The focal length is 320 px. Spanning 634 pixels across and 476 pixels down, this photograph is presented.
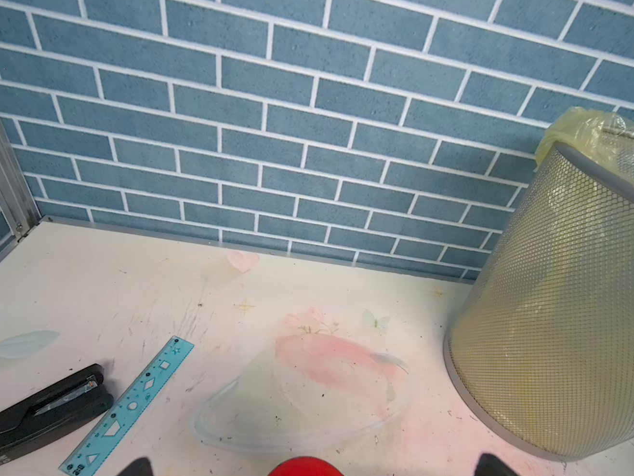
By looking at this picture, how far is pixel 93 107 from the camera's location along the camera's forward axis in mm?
458

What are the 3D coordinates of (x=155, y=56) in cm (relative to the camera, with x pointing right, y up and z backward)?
(-20.2, 20.7, -42.6)

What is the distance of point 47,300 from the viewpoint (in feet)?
1.31

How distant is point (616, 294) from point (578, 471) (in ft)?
0.82

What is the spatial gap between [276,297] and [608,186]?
378 mm

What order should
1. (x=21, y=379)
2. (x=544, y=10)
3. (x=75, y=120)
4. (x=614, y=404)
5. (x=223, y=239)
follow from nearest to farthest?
(x=614, y=404) < (x=21, y=379) < (x=544, y=10) < (x=75, y=120) < (x=223, y=239)

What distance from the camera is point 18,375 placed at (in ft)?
1.05

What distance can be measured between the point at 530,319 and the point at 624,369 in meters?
0.08

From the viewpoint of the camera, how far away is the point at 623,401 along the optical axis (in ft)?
0.89

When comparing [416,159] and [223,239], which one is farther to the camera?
[223,239]

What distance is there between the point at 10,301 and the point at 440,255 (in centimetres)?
64.9

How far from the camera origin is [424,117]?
0.47 metres

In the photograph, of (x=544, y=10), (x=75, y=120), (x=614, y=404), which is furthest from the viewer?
(x=75, y=120)

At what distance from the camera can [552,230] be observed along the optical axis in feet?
0.99

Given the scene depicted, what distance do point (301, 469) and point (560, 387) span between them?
263 millimetres

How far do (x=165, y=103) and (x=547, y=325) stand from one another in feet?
1.68

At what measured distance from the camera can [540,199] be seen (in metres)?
0.32

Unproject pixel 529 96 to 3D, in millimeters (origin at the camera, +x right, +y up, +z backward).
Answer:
(286, 175, -464)

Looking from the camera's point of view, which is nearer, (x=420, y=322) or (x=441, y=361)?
(x=441, y=361)

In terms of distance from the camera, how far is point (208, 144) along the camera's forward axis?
48.5cm

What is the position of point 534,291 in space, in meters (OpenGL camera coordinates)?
(0.213, -0.050, -0.318)

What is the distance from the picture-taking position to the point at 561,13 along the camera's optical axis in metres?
0.41

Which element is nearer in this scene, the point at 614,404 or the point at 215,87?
the point at 614,404
